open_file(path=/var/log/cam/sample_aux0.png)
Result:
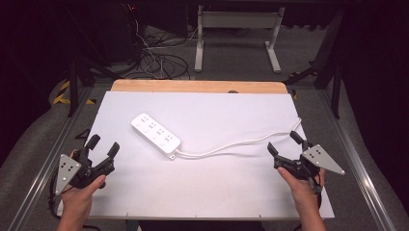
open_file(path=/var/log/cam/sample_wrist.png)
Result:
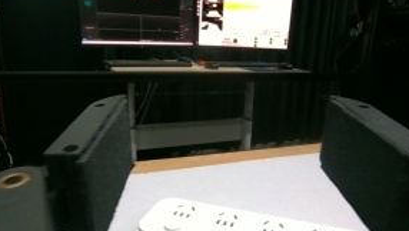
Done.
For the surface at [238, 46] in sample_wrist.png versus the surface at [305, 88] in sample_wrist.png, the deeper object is the surface at [305, 88] in sample_wrist.png.
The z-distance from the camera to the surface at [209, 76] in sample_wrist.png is 4.3 ft.
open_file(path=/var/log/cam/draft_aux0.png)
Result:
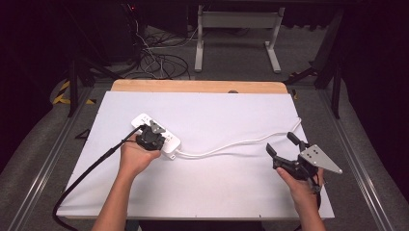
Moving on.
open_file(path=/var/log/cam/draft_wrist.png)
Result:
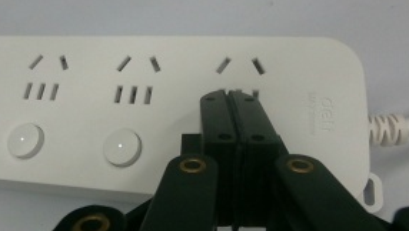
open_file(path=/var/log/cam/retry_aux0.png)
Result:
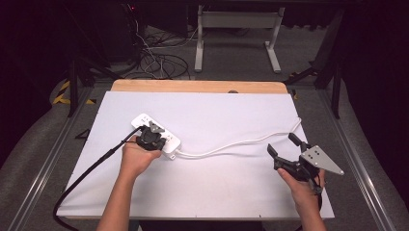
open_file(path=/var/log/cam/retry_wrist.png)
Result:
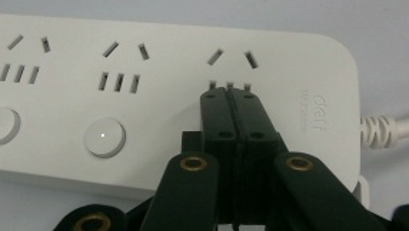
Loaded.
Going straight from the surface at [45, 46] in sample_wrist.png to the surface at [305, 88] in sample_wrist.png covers 6.6 ft.
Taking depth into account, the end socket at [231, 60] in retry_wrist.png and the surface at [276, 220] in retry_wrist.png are 0.2 ft apart.
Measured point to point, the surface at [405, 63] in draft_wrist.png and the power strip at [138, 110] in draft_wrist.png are 0.4 ft apart.
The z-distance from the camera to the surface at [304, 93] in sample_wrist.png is 8.9 ft.
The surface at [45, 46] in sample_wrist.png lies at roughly 6.0 ft from the camera.
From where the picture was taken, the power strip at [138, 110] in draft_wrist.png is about 0.4 ft away.
